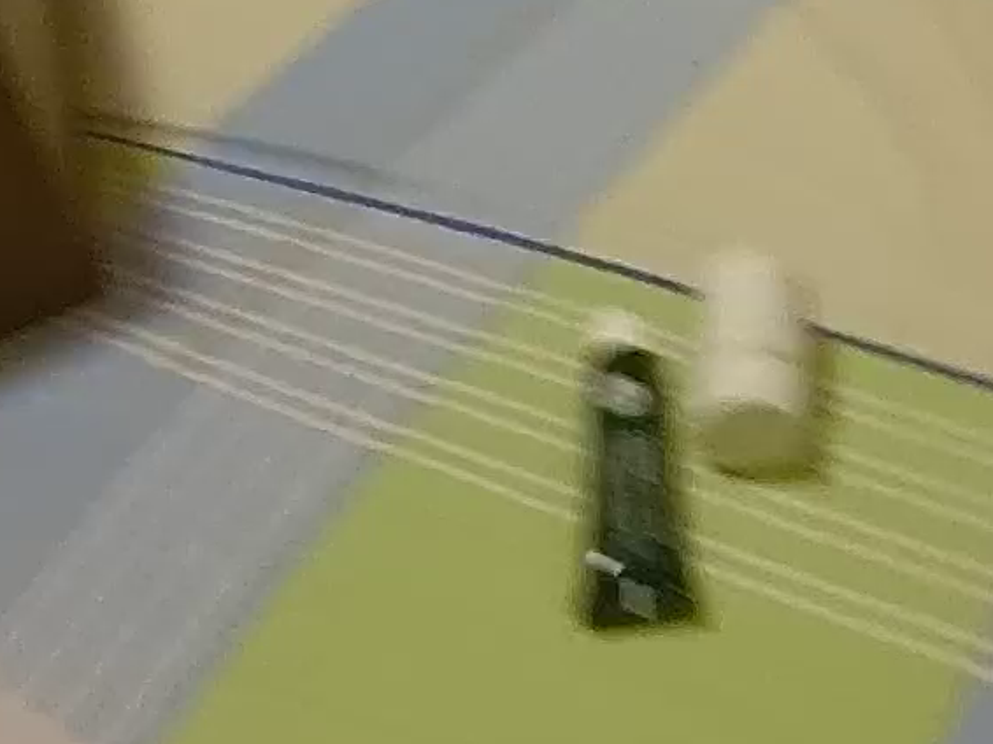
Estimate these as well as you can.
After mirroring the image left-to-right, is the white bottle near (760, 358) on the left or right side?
Left
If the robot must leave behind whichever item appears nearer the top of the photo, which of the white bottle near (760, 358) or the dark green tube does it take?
The dark green tube
